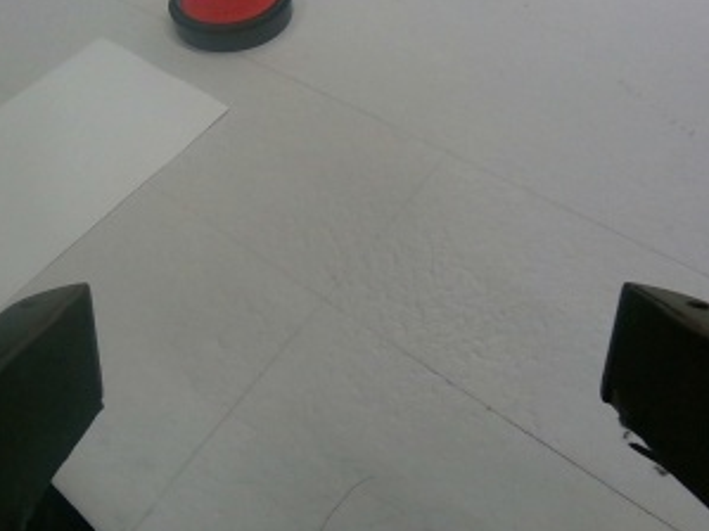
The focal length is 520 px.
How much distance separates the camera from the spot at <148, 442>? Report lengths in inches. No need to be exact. About 7in.
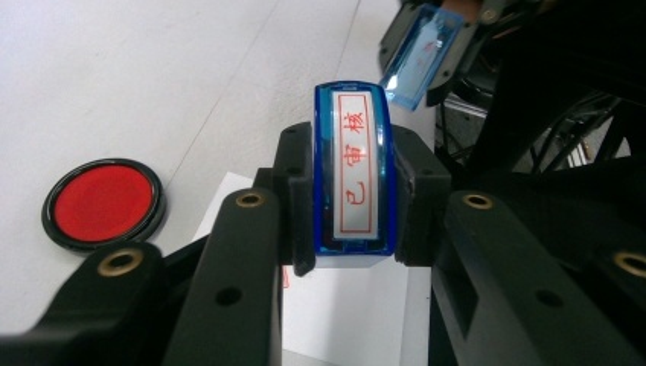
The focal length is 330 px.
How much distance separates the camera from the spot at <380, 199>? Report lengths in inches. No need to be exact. About 4in.
